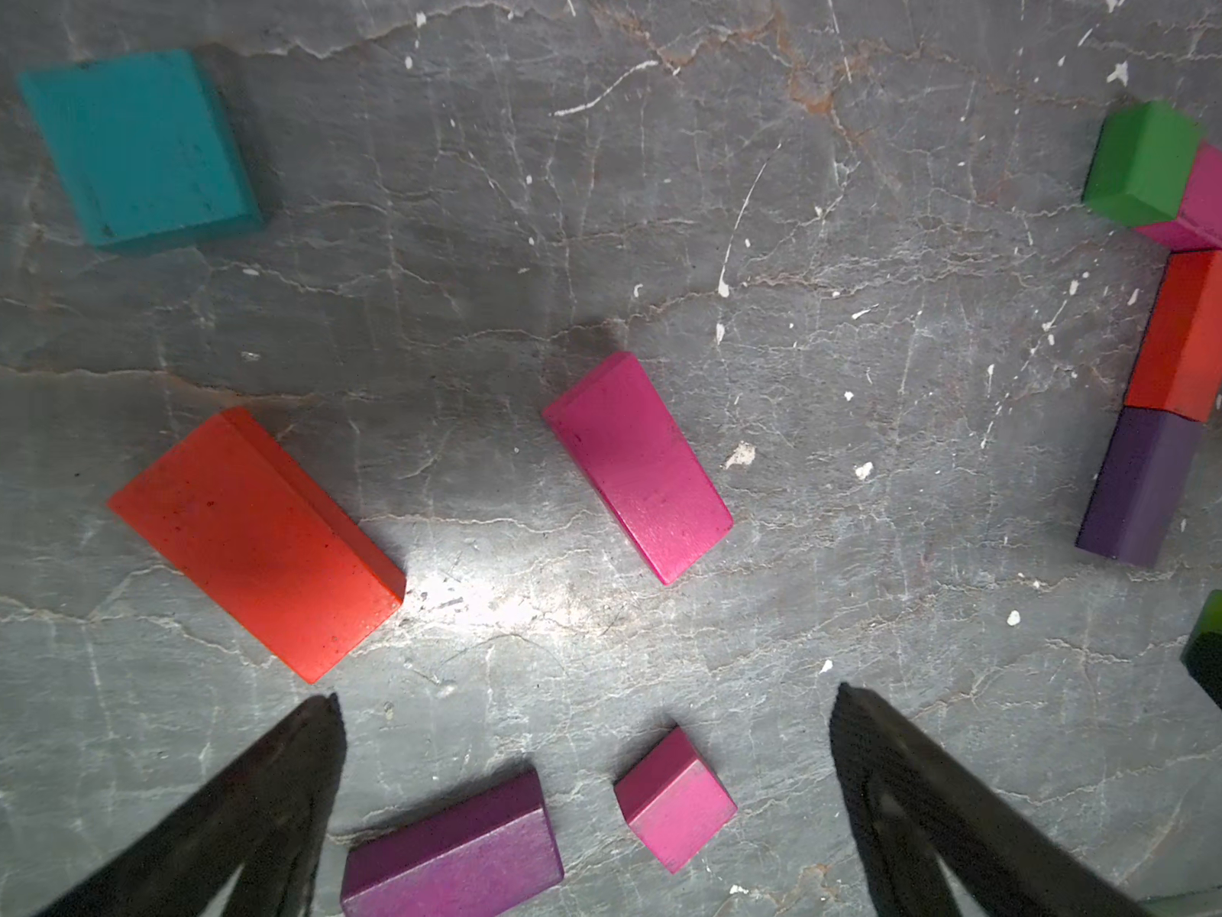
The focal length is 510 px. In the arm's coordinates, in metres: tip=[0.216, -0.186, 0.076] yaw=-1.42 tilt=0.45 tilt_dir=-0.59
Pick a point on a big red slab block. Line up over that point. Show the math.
Big red slab block: pixel (226, 504)
Going straight down, the gripper lands at: (523, 587)
Gap right in the picture: about -0.070 m
Gap up in the picture: about 0.034 m
Picture right, in the arm's axes = (cos(yaw), sin(yaw)) = (cos(-1.42), sin(-1.42)) = (0.150, -0.989)
Picture up, in the arm's axes = (-sin(yaw), cos(yaw)) = (0.989, 0.150)
Move = gap right * picture right + gap up * picture up = -0.070 * (0.150, -0.989) + 0.034 * (0.989, 0.150) = (0.023, 0.074) m
Goal = tip + move = (0.216, -0.186) + (0.023, 0.074) = (0.239, -0.112) m
Length of the move = sqrt(0.023^2 + 0.074^2) = 0.077 m
Lined up to begin with (within 0.02 m)? 0.077 >= 0.02, so no
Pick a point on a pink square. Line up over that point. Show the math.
Pink square: pixel (674, 800)
Going straight down, the gripper lands at: (523, 587)
Gap right in the picture: about 0.046 m
Gap up in the picture: about -0.069 m
Picture right, in the arm's axes = (cos(yaw), sin(yaw)) = (cos(-1.42), sin(-1.42)) = (0.150, -0.989)
Picture up, in the arm's axes = (-sin(yaw), cos(yaw)) = (0.989, 0.150)
Move = gap right * picture right + gap up * picture up = 0.046 * (0.150, -0.989) + (-0.069) * (0.989, 0.150) = (-0.061, -0.056) m
Goal = tip + move = (0.216, -0.186) + (-0.061, -0.056) = (0.155, -0.242) m
Length of the move = sqrt((-0.061)^2 + (-0.056)^2) = 0.083 m
Lined up to begin with (within 0.02 m)? 0.083 >= 0.02, so no
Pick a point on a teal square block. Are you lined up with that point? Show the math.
Teal square block: pixel (129, 116)
Going straight down, the gripper lands at: (523, 587)
Gap right in the picture: about -0.079 m
Gap up in the picture: about 0.108 m
Picture right, in the arm's axes = (cos(yaw), sin(yaw)) = (cos(-1.42), sin(-1.42)) = (0.150, -0.989)
Picture up, in the arm's axes = (-sin(yaw), cos(yaw)) = (0.989, 0.150)
Move = gap right * picture right + gap up * picture up = -0.079 * (0.150, -0.989) + 0.108 * (0.989, 0.150) = (0.095, 0.094) m
Goal = tip + move = (0.216, -0.186) + (0.095, 0.094) = (0.311, -0.092) m
Length of the move = sqrt(0.095^2 + 0.094^2) = 0.134 m
Lined up (within 0.02 m)? 0.134 >= 0.02, so no
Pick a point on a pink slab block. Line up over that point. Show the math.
Pink slab block: pixel (613, 425)
Going straight down, the gripper lands at: (523, 587)
Gap right in the picture: about 0.022 m
Gap up in the picture: about 0.047 m
Picture right, in the arm's axes = (cos(yaw), sin(yaw)) = (cos(-1.42), sin(-1.42)) = (0.150, -0.989)
Picture up, in the arm's axes = (-sin(yaw), cos(yaw)) = (0.989, 0.150)
Move = gap right * picture right + gap up * picture up = 0.022 * (0.150, -0.989) + 0.047 * (0.989, 0.150) = (0.050, -0.015) m
Goal = tip + move = (0.216, -0.186) + (0.050, -0.015) = (0.266, -0.201) m
Length of the move = sqrt(0.050^2 + (-0.015)^2) = 0.052 m
Lined up to begin with (within 0.02 m)? 0.052 >= 0.02, so no
